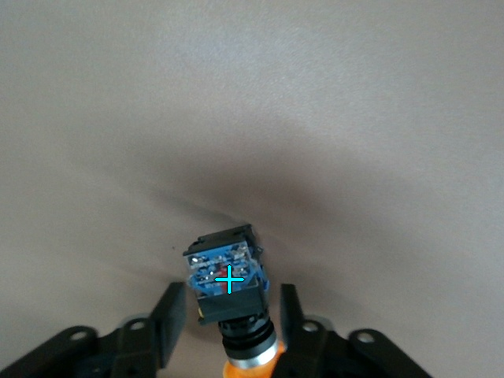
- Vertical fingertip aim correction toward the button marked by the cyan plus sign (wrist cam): up
